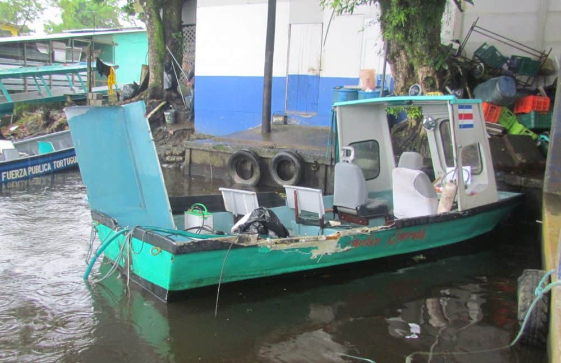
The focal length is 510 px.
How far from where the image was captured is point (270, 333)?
482cm

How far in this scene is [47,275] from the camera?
6047mm

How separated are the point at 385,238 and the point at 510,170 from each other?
436 cm

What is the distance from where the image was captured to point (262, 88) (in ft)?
45.0

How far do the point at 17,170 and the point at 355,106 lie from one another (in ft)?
26.1

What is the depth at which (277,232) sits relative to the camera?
19.6ft

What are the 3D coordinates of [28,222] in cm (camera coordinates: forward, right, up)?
(833, -416, -68)

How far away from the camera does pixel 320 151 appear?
11.0 meters

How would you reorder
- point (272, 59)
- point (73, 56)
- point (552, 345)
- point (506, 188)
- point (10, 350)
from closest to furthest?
point (552, 345)
point (10, 350)
point (506, 188)
point (272, 59)
point (73, 56)

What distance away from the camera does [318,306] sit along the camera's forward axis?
5.45m

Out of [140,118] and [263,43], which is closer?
[140,118]

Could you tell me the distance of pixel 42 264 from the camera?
643cm

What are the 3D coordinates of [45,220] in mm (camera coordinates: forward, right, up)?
(8523, -3960, -658)

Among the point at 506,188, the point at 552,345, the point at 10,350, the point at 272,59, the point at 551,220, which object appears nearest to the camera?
the point at 552,345

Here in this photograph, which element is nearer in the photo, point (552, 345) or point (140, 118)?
point (552, 345)

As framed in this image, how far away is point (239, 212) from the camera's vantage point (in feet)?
22.4

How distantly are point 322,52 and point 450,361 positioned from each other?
9932 millimetres

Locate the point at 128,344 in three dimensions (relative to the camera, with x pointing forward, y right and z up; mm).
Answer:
(4500, -1351, -1456)

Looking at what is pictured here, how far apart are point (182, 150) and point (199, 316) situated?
354 inches

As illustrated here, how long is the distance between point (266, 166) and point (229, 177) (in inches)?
39.3

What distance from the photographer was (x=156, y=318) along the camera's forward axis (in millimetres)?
4988

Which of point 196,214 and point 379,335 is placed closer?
point 379,335

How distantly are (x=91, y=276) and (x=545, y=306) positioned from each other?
4876 millimetres
